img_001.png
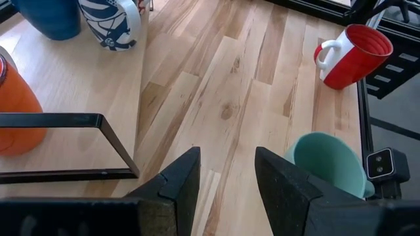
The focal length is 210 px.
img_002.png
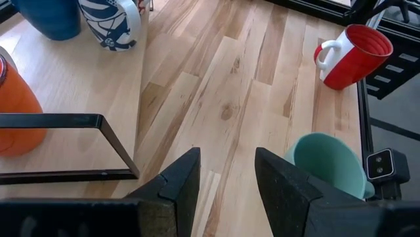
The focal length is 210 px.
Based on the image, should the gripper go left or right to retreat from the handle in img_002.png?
left
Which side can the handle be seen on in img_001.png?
right
